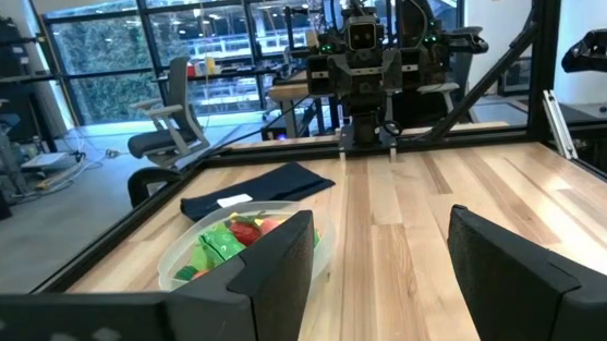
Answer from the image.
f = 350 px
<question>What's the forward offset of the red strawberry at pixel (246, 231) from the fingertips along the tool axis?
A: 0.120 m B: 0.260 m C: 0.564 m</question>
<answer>B</answer>
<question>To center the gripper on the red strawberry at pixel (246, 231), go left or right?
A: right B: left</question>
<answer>B</answer>
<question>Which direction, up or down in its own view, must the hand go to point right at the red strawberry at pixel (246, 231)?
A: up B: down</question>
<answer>B</answer>
